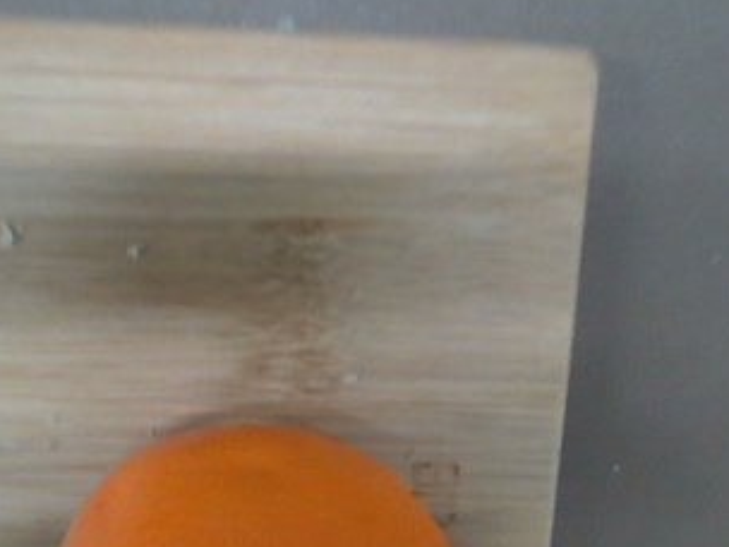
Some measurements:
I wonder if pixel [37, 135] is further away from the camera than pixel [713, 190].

no

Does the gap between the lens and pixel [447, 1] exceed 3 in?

yes

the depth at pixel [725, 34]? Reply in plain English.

The camera is 7.7 in from pixel [725, 34].

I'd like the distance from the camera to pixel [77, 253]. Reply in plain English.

Estimated at 6.8 in.

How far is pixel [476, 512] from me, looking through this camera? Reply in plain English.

Maybe 7.8 in.

